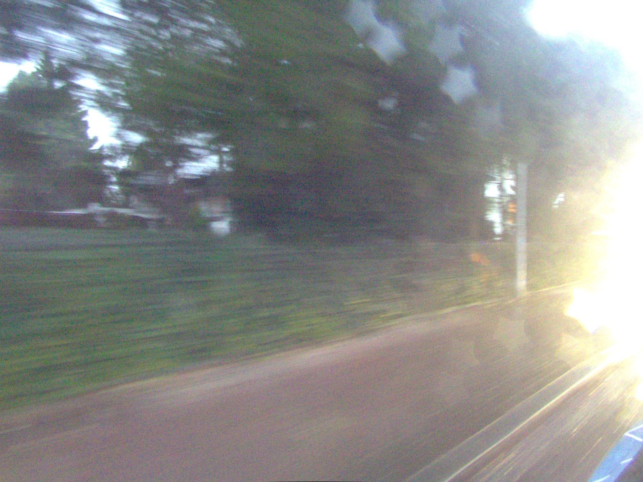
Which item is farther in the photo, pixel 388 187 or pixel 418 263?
pixel 418 263

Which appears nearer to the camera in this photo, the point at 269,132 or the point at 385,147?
the point at 269,132

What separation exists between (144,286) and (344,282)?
8.45 ft

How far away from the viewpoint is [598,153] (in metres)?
9.33

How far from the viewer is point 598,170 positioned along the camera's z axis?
9298 millimetres

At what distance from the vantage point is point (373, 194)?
17.9 ft

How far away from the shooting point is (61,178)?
812cm

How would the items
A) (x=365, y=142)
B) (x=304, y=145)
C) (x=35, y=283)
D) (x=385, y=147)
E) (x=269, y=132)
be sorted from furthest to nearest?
1. (x=385, y=147)
2. (x=365, y=142)
3. (x=304, y=145)
4. (x=269, y=132)
5. (x=35, y=283)

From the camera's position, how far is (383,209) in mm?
5516

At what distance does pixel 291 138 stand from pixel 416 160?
249 centimetres

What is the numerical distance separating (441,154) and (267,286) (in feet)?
10.4

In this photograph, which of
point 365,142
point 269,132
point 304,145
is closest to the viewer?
point 269,132

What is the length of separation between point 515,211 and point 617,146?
2.62 m

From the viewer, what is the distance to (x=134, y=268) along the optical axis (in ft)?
11.4

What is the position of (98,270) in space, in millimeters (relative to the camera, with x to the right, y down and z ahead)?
(-1830, 228, 3251)

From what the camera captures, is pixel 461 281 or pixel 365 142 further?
pixel 461 281

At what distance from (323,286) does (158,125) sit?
2801mm

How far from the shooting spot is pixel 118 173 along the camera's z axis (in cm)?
927

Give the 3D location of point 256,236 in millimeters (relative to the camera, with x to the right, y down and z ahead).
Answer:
(-737, -49, 4508)

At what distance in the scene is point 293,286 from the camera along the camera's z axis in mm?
4792

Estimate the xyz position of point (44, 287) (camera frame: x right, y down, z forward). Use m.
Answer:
(-2.11, 0.34, 3.01)

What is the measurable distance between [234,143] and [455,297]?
17.3 ft

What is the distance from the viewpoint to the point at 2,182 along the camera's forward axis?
7835 mm
